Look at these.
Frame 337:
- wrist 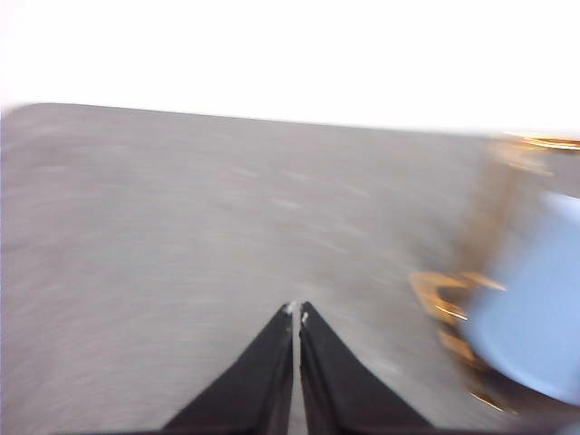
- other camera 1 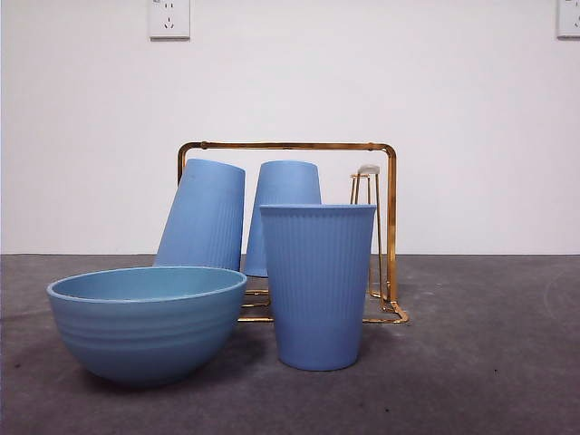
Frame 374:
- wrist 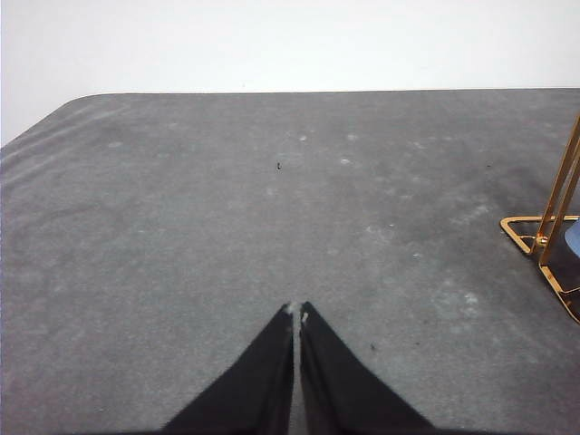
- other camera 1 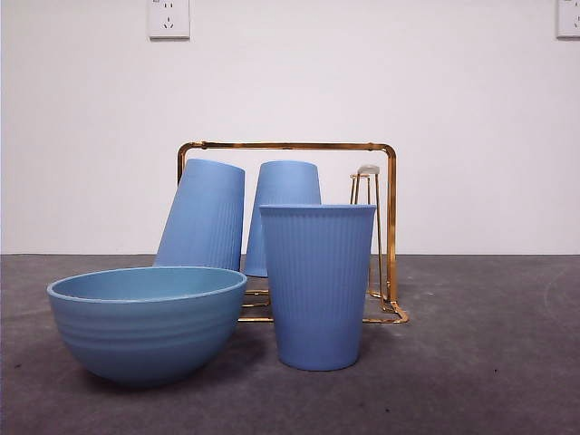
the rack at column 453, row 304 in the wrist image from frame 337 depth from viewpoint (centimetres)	38.7
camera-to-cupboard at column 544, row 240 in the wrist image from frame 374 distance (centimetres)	30.9
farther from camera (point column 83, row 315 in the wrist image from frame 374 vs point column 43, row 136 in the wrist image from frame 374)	point column 43, row 136 in the wrist image from frame 374
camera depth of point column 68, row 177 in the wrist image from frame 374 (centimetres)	46.1
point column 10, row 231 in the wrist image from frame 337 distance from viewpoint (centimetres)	41.4
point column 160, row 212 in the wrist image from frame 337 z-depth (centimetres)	46.8
